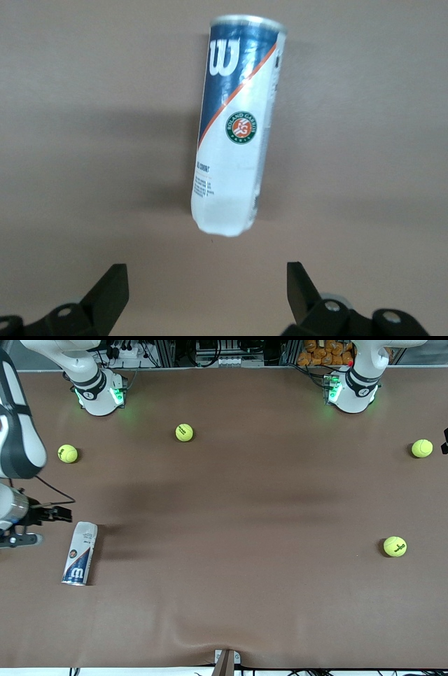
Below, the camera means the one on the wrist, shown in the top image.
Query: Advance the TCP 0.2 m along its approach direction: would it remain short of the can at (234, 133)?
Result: No
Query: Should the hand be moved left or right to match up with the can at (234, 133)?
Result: Right
